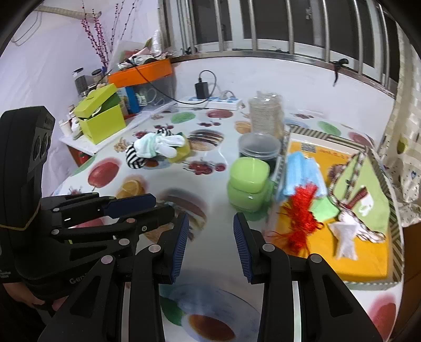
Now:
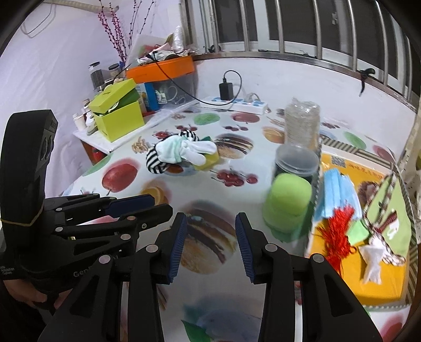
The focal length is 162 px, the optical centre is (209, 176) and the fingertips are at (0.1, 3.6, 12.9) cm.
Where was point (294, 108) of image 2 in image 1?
[255, 99]
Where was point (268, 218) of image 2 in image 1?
[233, 200]
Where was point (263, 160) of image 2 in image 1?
[232, 150]
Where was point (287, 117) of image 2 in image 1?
[250, 108]
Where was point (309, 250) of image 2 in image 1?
[273, 227]
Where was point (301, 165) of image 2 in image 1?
[261, 150]
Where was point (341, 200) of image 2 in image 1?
[303, 178]
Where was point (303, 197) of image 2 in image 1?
[260, 177]
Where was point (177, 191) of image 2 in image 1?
[153, 182]
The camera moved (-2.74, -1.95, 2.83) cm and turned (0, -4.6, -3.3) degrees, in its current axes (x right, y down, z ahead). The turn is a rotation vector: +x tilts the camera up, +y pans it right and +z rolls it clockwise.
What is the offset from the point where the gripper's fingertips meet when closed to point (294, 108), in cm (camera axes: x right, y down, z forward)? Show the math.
Same point in image 1: (255, 99)
Lens distortion: too large to triangulate
Depth ≈ 21.7 cm
Right of the camera ≈ 13.6 cm
Down from the camera ≈ -10.9 cm
Offset = (right, down, depth) - fingertips = (13.6, -10.9, 21.7) - (0.1, 3.6, 12.9) = (13.5, -14.5, 8.8) cm
Between the fingers? no
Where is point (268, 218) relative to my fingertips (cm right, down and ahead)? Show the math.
Same point in image 1: (233, 200)
Lens distortion: too large to triangulate
Depth ≈ 18.6 cm
Right of the camera ≈ 7.3 cm
Down from the camera ≈ 5.2 cm
Offset = (right, down, depth) - fingertips = (7.3, 5.2, 18.6) - (0.1, 3.6, 12.9) = (7.2, 1.6, 5.7) cm
Between the fingers? no
